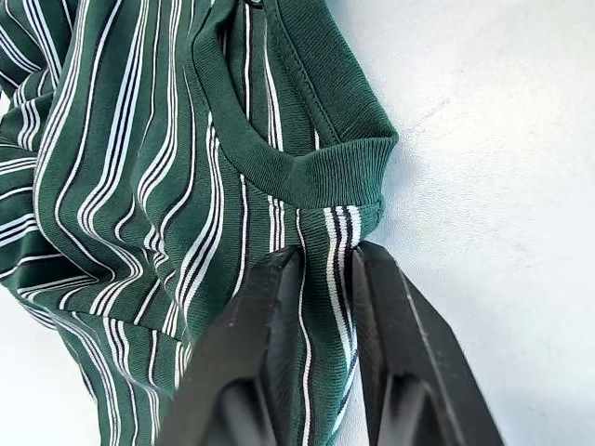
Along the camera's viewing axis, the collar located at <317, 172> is 98 mm out.
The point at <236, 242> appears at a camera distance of 120 mm.
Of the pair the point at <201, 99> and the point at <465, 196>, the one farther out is the point at <201, 99>.
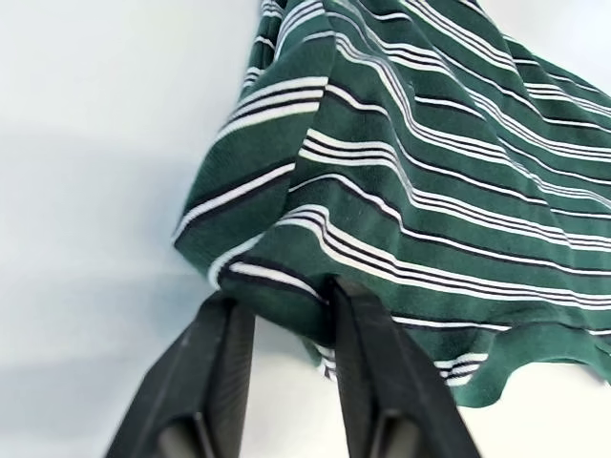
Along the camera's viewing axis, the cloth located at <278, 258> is 83 mm out.
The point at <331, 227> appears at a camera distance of 105 mm.
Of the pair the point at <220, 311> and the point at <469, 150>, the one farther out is the point at <469, 150>.
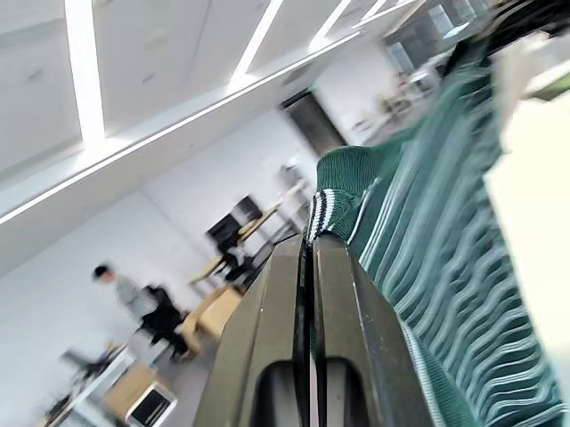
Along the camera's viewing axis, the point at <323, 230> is 89 mm out.
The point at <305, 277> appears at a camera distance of 74 mm.
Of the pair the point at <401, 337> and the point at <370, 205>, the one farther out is the point at <370, 205>.
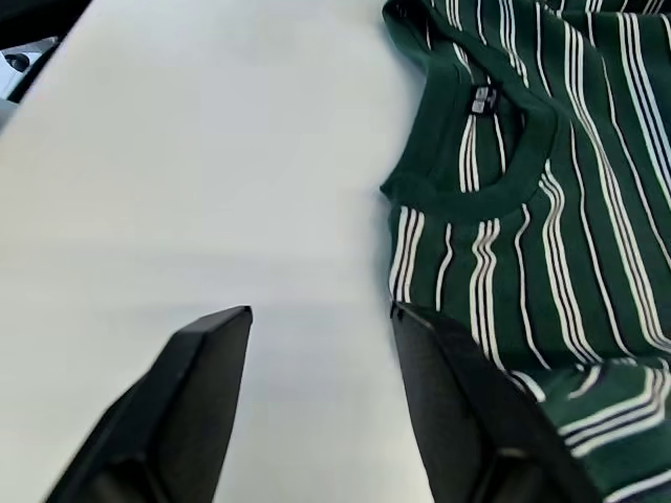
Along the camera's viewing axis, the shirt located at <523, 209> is 157 mm out.
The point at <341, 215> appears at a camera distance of 152 mm.
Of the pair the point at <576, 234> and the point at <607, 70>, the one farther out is the point at <607, 70>.
